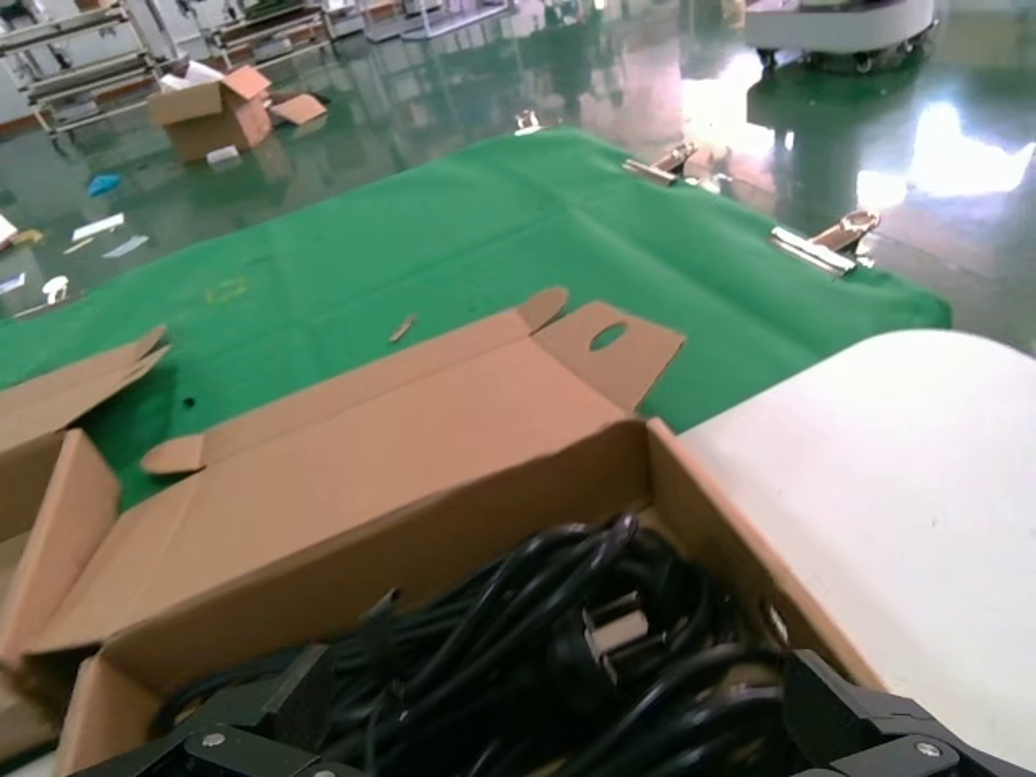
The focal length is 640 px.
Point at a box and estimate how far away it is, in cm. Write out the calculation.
Location: (206, 117)
Opposite edges: (167, 132), (262, 103)
Apparent span = sqrt((262 - 167)**2 + (132 - 103)**2) = 99 px
Actual span ~ 59.1 cm
Depth = focal length * actual span / apparent span = 640 * 59.1 / 99 = 382.1 cm
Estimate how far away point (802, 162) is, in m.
2.40
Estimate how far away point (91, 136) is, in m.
5.35
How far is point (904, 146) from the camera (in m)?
2.33
